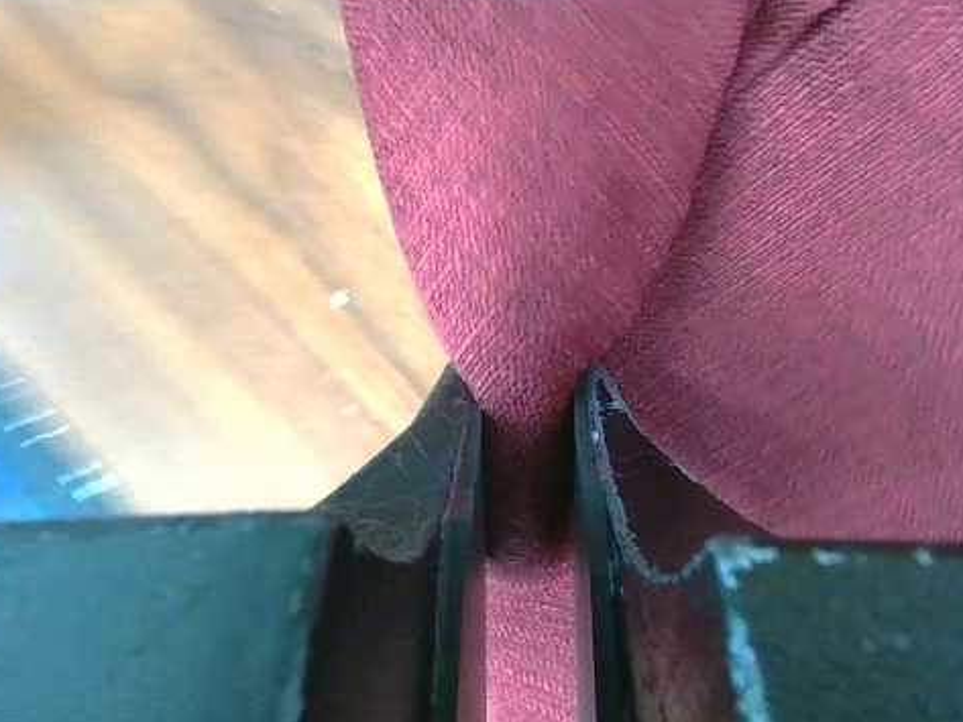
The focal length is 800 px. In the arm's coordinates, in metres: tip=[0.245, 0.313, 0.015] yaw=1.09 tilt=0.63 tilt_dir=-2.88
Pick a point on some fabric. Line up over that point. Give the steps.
Fabric: pixel (825, 169)
Going straight down, the gripper lands at: (552, 359)
Offset right in the image ≈ 0.045 m
Offset up in the image ≈ 0.045 m
Image right, in the arm's axes = (cos(yaw), sin(yaw)) = (cos(1.09), sin(1.09)) = (0.462, 0.887)
Image up, in the arm's axes = (-sin(yaw), cos(yaw)) = (-0.887, 0.462)
Move = offset right × image right + offset up × image up = 0.045 × (0.462, 0.887) + 0.045 × (-0.887, 0.462) = (-0.019, 0.061) m
Target = tip + move = (0.245, 0.313) + (-0.019, 0.061) = (0.226, 0.374) m
Distance to move = √((-0.019)² + 0.061²) = 0.064 m
Already lined up (within 0.02 m)? 0.064 ≥ 0.02, so no
